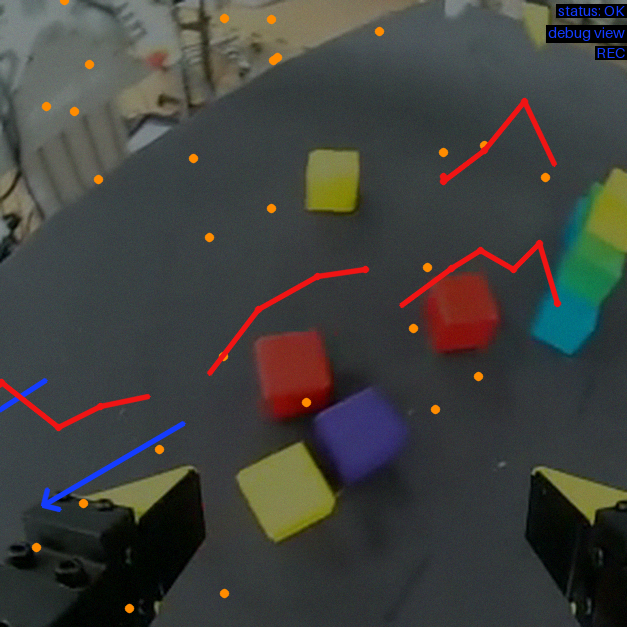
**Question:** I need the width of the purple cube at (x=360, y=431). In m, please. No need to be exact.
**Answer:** 0.04 m

